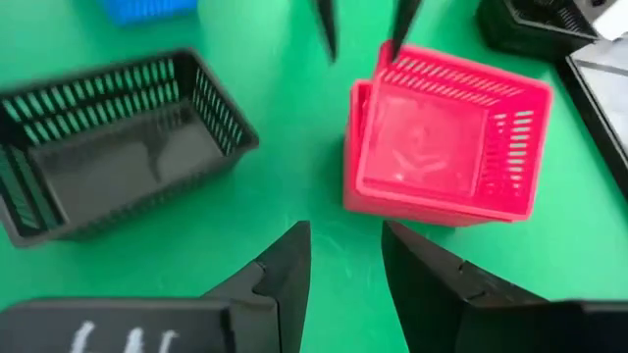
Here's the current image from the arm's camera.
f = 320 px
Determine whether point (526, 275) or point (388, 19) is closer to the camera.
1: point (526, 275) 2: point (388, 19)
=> 1
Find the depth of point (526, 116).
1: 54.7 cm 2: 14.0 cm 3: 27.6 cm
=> 3
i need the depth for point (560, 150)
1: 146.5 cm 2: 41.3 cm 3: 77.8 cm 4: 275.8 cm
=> 2
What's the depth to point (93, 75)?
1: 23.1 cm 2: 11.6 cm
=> 1
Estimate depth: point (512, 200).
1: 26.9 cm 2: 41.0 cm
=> 1
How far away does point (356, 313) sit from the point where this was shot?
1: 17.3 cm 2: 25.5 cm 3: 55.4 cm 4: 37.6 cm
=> 2
